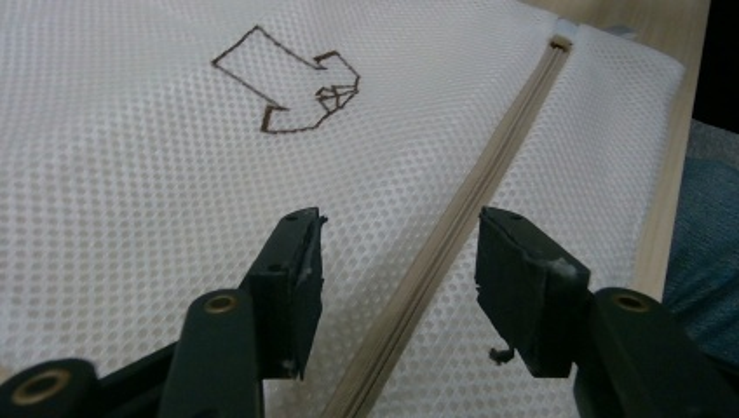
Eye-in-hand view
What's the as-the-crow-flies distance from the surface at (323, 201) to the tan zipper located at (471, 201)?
Just about 2.4 inches.

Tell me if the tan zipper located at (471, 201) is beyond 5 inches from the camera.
Yep.

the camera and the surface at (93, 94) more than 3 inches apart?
Yep.

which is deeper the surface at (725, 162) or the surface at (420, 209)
The surface at (725, 162) is the farther one.

